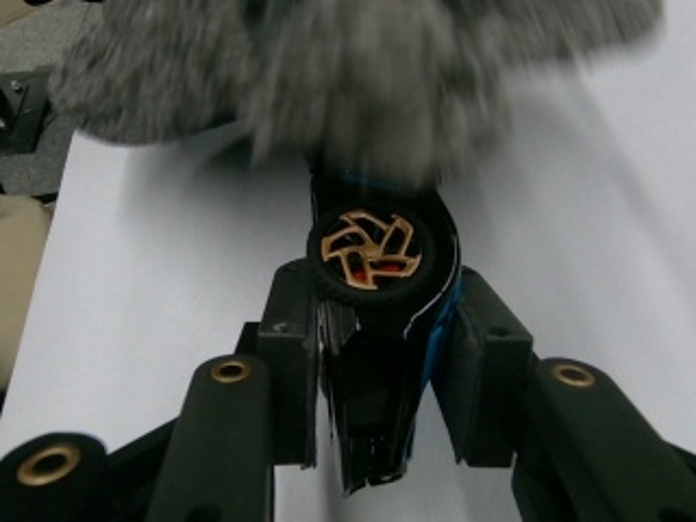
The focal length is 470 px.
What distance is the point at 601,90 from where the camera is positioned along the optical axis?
20.8cm

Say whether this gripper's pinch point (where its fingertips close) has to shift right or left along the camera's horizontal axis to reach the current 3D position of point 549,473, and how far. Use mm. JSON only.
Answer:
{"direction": "right", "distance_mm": 22}

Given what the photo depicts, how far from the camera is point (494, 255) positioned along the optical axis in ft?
0.525

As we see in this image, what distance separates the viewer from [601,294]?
15.3 cm

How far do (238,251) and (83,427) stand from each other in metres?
0.069

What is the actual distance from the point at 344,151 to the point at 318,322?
0.029 metres

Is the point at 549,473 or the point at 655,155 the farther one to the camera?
the point at 655,155

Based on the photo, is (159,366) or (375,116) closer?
(375,116)

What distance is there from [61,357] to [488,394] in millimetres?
125

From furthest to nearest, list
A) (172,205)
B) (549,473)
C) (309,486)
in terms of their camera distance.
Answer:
(172,205), (309,486), (549,473)

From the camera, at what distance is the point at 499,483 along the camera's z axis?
0.122 meters

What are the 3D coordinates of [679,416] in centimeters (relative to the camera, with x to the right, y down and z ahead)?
(9.1, 4.3, 13.3)

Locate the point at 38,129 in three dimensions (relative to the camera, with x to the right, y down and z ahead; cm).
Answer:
(-75.0, -31.8, 110.1)

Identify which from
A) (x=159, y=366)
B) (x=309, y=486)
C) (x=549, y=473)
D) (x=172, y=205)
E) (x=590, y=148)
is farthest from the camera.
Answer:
(x=590, y=148)

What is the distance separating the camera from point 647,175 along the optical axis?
0.182 meters

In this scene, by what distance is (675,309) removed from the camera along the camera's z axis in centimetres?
15.1

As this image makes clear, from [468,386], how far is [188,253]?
0.113 metres

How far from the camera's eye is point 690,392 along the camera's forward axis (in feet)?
0.449

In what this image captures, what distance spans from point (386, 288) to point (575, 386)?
29mm

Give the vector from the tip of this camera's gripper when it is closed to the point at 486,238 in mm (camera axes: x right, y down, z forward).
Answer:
(43, -14, 51)

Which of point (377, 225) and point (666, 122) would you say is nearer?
point (377, 225)

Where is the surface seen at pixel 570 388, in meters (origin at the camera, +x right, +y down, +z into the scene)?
(0.030, 0.017, 0.065)

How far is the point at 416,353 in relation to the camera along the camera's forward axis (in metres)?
0.076

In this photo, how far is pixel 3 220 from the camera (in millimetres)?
271

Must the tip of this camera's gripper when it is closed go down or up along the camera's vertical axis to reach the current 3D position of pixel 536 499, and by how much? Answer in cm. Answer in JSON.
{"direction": "down", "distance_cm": 2.6}

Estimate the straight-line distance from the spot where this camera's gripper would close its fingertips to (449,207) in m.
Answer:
0.071

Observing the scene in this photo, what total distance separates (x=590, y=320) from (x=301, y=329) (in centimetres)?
11.2
